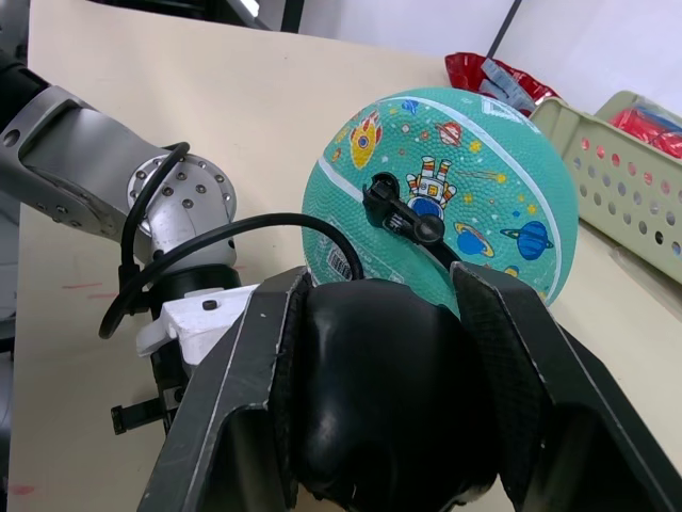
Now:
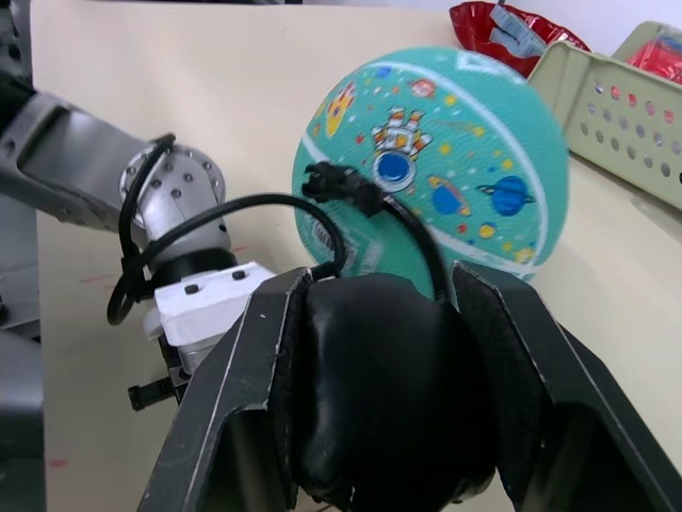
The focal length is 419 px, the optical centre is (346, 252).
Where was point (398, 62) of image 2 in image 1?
[423, 98]
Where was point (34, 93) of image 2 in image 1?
[46, 84]
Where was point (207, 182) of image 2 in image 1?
[219, 196]
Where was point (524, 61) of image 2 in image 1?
hidden
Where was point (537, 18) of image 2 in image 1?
[523, 75]
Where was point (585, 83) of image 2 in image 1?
[573, 140]
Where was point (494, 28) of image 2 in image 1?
[485, 79]
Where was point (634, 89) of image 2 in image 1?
[618, 149]
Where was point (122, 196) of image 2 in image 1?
[129, 201]
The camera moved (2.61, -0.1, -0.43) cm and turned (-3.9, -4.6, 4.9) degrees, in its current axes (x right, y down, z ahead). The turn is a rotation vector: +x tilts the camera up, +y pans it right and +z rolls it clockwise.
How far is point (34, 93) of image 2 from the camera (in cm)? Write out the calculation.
Same point in image 1: (46, 84)
Lens distortion: too large to triangulate
Depth by eye ≈ 22.7 cm
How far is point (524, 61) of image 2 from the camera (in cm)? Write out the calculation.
Same point in image 1: hidden, so can't triangulate
Depth by eye ≈ 60.6 cm
